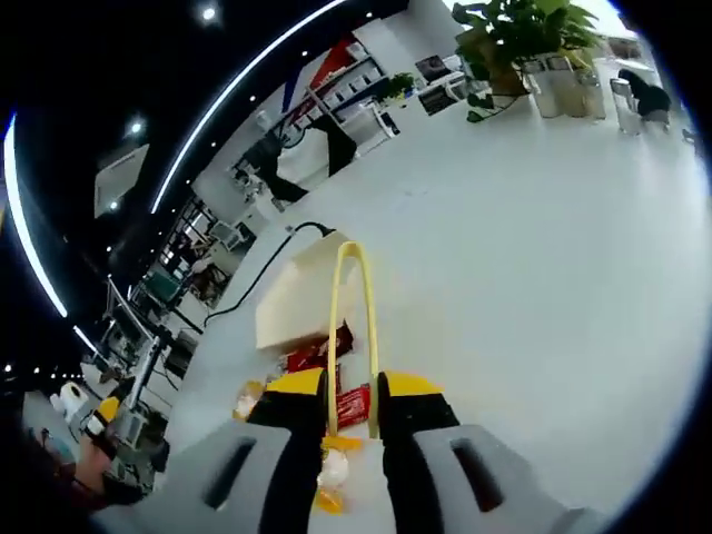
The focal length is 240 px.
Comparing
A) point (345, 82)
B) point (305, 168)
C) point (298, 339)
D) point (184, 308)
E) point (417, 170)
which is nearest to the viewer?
point (298, 339)

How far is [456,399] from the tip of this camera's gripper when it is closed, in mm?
74

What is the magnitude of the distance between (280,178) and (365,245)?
884mm

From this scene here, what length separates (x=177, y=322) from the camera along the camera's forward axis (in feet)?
5.398

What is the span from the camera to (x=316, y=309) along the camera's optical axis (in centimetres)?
31.2

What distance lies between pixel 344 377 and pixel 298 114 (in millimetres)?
5132

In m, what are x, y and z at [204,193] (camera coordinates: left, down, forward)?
(3.698, -1.807, 4.779)

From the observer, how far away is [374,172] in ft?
2.004

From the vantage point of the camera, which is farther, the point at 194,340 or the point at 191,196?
the point at 191,196

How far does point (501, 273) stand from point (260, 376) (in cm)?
32.3

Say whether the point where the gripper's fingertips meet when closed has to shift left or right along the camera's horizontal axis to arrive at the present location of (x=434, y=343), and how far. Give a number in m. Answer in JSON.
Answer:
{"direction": "right", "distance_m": 0.057}

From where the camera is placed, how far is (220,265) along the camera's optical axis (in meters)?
3.796

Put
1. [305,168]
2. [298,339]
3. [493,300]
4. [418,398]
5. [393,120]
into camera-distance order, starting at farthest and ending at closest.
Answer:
1. [393,120]
2. [305,168]
3. [298,339]
4. [493,300]
5. [418,398]

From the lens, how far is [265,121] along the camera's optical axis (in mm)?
3997

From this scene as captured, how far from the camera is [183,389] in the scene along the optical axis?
1.440 feet

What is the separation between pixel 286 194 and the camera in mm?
1075

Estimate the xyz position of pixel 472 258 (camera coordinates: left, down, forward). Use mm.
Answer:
(-119, -7, 213)

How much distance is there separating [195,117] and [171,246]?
284.9cm

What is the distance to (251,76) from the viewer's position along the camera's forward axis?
9.693ft

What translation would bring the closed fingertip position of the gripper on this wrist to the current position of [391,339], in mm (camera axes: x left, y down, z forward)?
(-24, 15, 84)

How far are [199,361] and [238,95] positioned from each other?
484.5 cm

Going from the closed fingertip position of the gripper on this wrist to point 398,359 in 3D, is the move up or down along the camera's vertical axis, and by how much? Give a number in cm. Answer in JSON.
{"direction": "down", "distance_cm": 2.7}

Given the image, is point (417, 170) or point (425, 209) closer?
point (425, 209)

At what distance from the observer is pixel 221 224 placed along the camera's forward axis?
10.630ft

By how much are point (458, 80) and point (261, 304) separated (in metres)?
2.734

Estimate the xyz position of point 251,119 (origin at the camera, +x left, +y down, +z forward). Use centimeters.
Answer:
(223.1, -323.0, 409.7)
